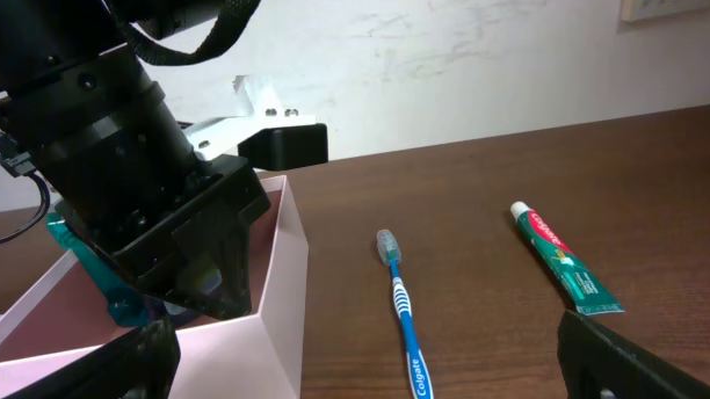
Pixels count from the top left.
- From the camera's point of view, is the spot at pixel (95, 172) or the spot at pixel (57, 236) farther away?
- The spot at pixel (57, 236)
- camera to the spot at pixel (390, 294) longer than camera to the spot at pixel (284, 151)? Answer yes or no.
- Yes
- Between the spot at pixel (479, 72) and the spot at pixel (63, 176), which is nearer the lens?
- The spot at pixel (63, 176)
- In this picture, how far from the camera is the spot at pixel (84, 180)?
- 14.6 cm
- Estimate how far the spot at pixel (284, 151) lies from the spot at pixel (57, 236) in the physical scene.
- 23.3 cm
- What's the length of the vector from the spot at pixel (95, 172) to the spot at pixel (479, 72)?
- 52.5 cm
